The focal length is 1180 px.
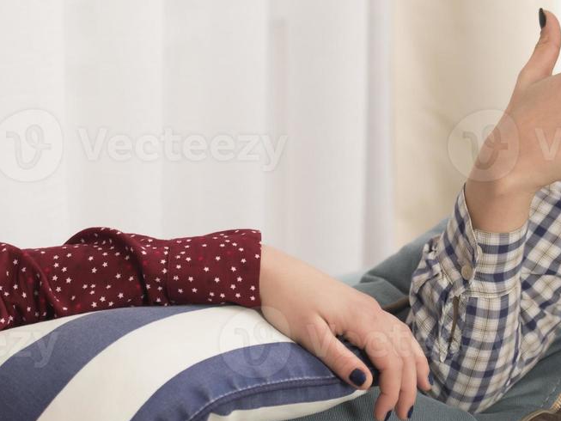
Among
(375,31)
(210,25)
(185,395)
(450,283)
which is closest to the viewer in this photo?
(185,395)

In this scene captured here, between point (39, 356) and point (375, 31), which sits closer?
point (39, 356)

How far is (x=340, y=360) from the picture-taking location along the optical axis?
41.4 inches

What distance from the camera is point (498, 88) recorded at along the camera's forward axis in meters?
2.10

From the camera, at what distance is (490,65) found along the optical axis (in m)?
2.09

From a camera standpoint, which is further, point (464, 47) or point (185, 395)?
point (464, 47)

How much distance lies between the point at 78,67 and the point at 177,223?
1.04 ft

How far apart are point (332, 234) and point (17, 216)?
651 mm

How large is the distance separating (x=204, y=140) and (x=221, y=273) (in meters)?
0.83

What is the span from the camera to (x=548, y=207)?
4.10ft

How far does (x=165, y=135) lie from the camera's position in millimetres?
1875

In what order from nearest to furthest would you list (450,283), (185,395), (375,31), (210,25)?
(185,395) → (450,283) → (210,25) → (375,31)

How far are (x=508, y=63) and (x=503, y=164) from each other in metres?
0.99

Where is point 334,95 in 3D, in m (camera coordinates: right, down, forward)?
(0.09, -0.20, 2.03)

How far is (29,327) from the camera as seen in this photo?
1.02 m

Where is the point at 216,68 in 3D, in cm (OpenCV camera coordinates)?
(-10, -23, 188)

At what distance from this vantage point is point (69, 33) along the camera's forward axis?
1.72 meters

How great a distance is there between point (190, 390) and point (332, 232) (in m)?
1.16

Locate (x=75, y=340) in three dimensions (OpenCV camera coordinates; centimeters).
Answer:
(-17, 11, 99)

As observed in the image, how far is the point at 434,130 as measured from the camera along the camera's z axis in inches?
85.3

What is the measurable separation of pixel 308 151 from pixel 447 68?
30 cm

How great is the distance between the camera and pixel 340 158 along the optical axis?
207cm

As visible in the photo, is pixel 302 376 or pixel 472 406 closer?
pixel 302 376
